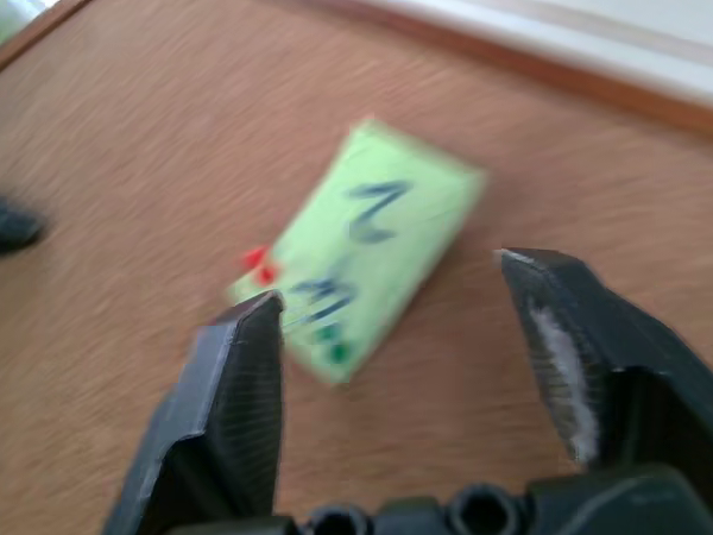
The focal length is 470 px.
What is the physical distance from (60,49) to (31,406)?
0.606ft

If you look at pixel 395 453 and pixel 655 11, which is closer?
pixel 395 453

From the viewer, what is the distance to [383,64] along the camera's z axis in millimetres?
189

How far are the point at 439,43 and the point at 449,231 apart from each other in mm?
90

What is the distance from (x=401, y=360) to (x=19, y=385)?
0.406ft

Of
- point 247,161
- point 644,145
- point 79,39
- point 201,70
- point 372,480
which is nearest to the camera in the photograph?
point 372,480

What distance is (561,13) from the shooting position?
193mm

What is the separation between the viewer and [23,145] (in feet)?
0.664

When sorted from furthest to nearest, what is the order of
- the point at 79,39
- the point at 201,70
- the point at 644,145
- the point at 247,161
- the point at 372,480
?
the point at 79,39 → the point at 201,70 → the point at 247,161 → the point at 644,145 → the point at 372,480

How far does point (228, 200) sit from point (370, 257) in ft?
0.194

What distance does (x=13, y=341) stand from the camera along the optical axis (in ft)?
0.512

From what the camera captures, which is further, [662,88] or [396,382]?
[662,88]

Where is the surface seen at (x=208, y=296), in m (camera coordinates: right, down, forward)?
(-0.048, 0.010, 0.152)

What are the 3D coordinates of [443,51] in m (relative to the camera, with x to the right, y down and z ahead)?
(0.035, -0.086, 0.188)

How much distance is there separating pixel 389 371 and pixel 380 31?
0.146 metres

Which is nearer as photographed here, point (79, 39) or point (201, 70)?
point (201, 70)

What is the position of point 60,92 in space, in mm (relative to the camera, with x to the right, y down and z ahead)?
(-140, -83, 215)

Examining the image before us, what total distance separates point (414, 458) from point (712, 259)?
0.325 ft

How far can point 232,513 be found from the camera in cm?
6.7

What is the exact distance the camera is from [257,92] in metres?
0.193

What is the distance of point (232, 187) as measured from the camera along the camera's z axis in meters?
0.172

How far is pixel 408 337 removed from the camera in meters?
0.134

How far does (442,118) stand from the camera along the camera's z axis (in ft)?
0.560
